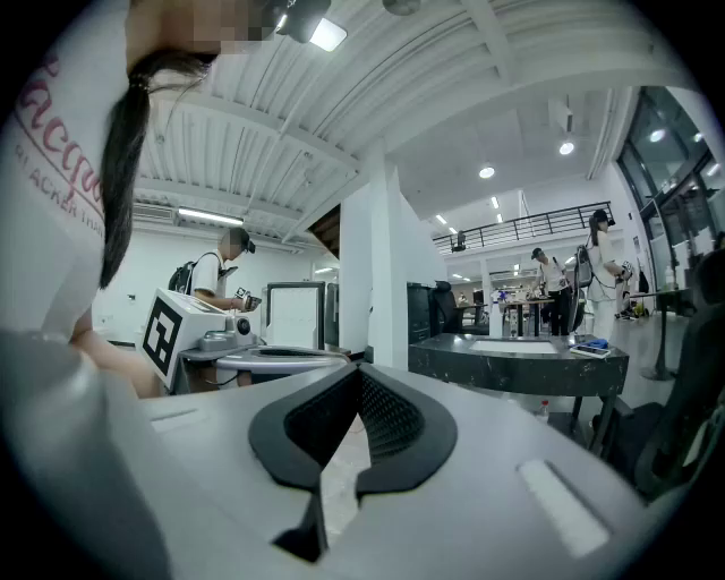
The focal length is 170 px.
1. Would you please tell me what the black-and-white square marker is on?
It is on a white box-like object.
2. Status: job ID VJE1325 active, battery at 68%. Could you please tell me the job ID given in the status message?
The job ID is VJE1325.
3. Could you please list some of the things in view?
People, tables, chairs, a railing, ceiling lights
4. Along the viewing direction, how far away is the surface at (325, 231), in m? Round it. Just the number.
3.4
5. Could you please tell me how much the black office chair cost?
Sorry, the photo can't show its price.
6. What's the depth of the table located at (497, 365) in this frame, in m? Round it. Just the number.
0.6
